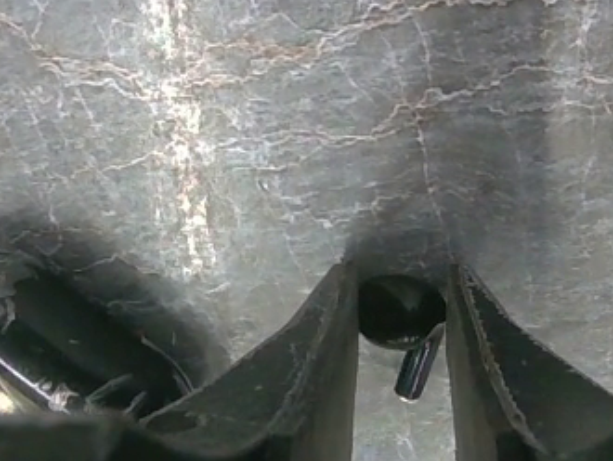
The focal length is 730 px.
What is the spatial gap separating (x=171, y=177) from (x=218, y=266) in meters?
0.021

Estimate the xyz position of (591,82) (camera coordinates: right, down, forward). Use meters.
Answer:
(0.053, -0.027, 0.127)

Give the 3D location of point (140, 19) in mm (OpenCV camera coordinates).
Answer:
(-30, -39, 136)

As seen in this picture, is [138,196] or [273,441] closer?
[273,441]

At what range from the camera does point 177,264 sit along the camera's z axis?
0.159 m

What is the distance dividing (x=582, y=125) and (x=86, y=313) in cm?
10.5

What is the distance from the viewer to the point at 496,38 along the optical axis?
0.127m

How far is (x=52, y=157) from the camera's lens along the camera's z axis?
5.99 inches

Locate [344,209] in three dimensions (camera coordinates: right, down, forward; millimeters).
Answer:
(8, -4, 147)

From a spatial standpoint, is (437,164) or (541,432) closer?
(541,432)

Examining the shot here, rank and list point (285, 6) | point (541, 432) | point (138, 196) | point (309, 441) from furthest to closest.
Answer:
point (138, 196) > point (285, 6) > point (309, 441) > point (541, 432)

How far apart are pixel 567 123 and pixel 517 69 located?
1.4cm

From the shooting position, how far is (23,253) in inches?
6.23

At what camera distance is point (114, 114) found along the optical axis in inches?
5.74

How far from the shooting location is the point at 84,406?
5.88 inches

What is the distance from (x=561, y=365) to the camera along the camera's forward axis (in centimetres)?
9.1

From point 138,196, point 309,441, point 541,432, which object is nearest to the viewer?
point 541,432

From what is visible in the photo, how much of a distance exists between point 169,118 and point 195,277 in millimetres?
35

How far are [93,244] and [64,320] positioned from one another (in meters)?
0.017

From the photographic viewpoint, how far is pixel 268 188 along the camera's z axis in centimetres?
14.7

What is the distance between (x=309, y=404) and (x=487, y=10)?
77 millimetres

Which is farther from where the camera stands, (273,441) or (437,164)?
(437,164)

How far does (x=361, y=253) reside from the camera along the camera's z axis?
15.1cm
